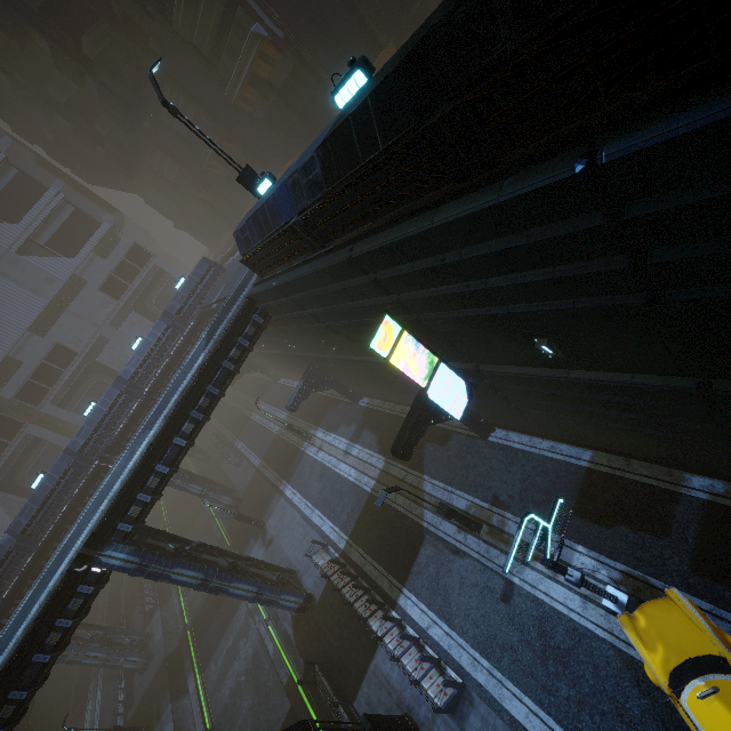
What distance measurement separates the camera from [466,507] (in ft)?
55.1

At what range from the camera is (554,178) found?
504 centimetres

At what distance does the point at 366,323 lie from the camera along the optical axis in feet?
44.4

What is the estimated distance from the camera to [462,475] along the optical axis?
704 inches

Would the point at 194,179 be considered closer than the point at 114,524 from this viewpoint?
No

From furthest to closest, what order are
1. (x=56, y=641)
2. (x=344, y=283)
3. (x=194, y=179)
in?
(x=194, y=179), (x=56, y=641), (x=344, y=283)

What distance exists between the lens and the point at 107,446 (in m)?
27.3

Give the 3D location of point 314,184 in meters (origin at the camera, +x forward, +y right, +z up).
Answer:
(8.97, -1.25, 4.44)

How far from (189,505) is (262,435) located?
17225 millimetres

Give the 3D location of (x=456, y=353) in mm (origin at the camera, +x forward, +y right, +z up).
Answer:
(12555, 3119, 412)

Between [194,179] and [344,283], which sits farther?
[194,179]

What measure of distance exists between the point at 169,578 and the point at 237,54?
1212 inches

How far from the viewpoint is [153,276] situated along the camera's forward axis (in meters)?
50.2

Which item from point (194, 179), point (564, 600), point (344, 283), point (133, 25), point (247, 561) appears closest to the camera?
point (344, 283)

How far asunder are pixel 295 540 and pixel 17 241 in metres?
47.8

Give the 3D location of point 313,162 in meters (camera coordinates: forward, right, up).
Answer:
(8.66, -1.23, 4.81)

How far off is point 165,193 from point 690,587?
61109 millimetres

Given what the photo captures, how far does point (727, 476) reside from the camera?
36.3ft

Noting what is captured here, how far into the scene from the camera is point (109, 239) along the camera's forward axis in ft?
166

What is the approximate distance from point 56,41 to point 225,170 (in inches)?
539

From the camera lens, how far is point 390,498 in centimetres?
2050

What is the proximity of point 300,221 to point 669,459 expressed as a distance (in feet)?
45.6
